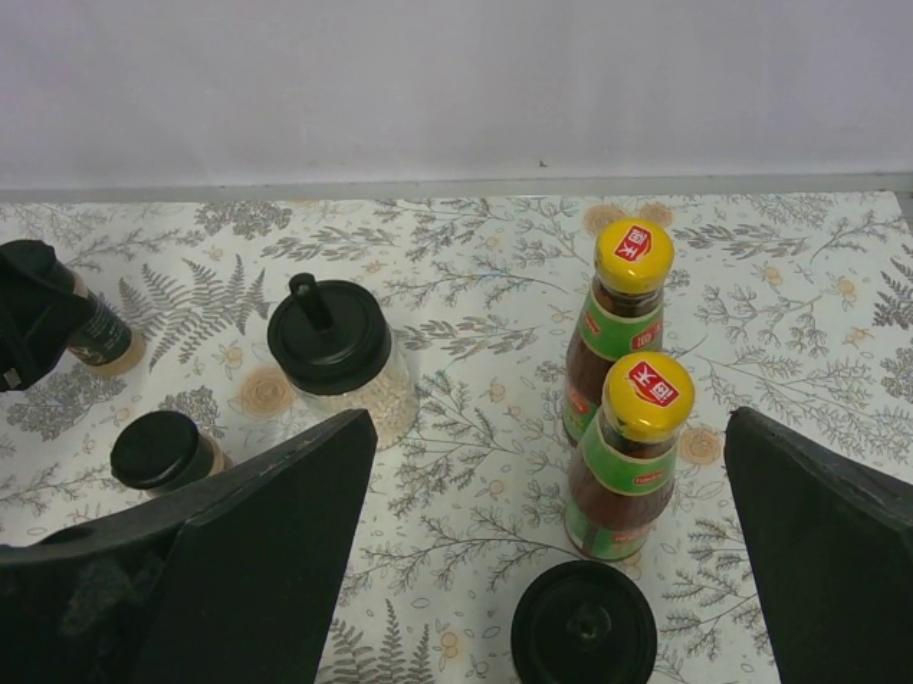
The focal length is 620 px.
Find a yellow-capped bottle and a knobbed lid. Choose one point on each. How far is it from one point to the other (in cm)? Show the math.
Yellow-capped bottle: pixel (621, 467), depth ≈ 25.3 cm
Knobbed lid: pixel (329, 332), depth ≈ 32.9 cm
Offset across the image ≈ 15.6 cm
Depth offset = 32.9 - 25.3 = 7.6 cm
Straight-line distance = √(offset across the image² + depth offset²) = √(15.6² + 7.6²) = 17.4 cm
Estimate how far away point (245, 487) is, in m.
0.094
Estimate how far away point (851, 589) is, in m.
0.086
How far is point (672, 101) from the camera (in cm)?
49.2
